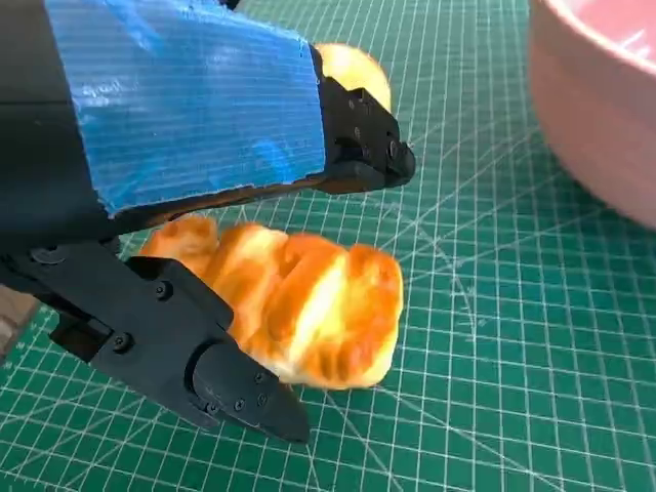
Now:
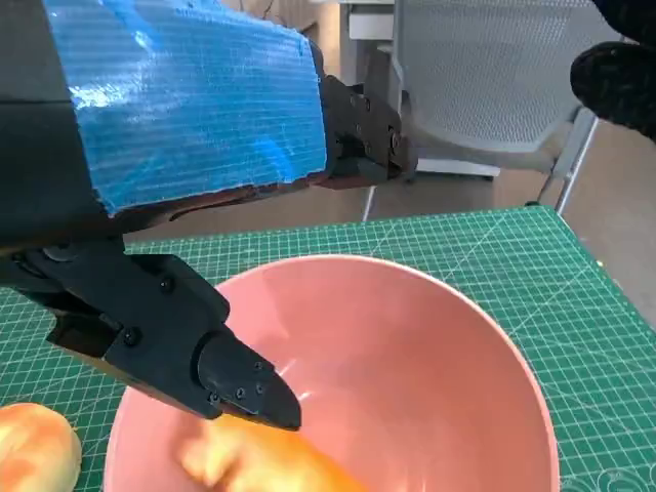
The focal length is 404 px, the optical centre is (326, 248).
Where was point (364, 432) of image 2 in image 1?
out of view
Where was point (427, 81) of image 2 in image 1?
out of view
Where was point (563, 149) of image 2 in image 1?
out of view
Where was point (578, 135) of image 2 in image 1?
out of view
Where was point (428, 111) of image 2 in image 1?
out of view
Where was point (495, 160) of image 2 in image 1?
out of view
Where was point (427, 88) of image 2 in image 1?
out of view
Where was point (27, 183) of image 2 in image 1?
on the gripper
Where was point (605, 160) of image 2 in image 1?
out of view
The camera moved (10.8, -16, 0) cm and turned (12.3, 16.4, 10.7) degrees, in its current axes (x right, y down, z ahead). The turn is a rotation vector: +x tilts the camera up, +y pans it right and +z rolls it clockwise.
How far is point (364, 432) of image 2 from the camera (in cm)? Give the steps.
Same point in image 1: out of view, so can't triangulate
Depth ≈ 26.6 cm
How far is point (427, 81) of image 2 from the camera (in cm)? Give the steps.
Same point in image 1: out of view, so can't triangulate
Depth ≈ 100.3 cm
